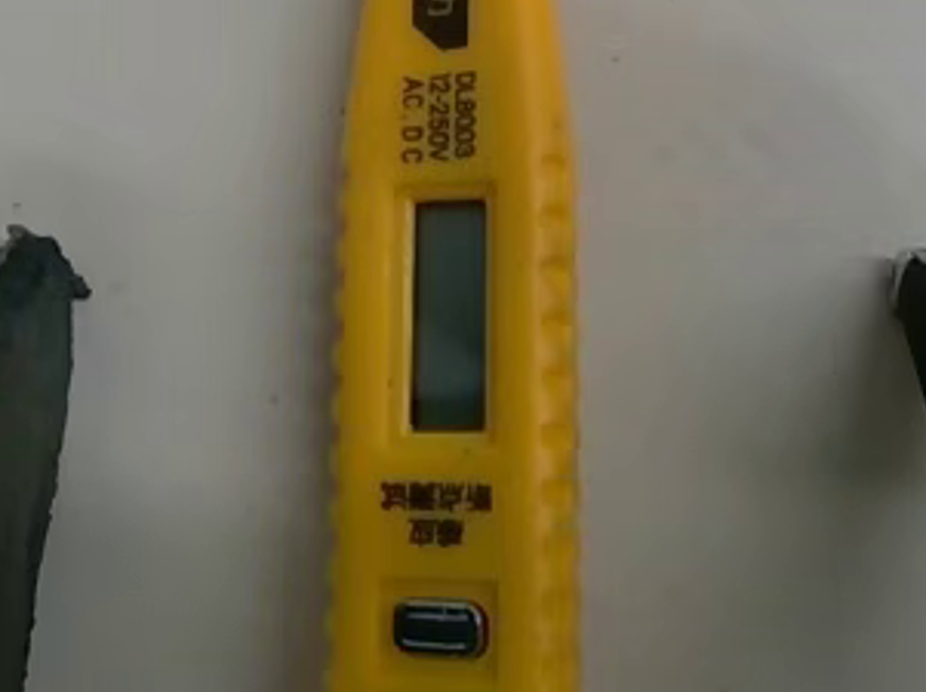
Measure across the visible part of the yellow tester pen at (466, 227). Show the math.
True span ≈ 1.7 cm
Edges: (343, 227), (573, 227)
Span in the image = 573 - 343 = 230 px
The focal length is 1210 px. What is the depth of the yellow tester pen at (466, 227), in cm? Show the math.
Depth = focal length × true span / span in the image = 1210 × 1.7 / 230 = 8.9 cm
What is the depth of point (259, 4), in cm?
10.1
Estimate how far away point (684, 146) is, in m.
0.099
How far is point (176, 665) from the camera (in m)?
0.093
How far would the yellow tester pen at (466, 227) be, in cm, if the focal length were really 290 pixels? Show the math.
Depth = focal length × true span / span in the image = 290 × 1.7 / 230 = 2.1 cm
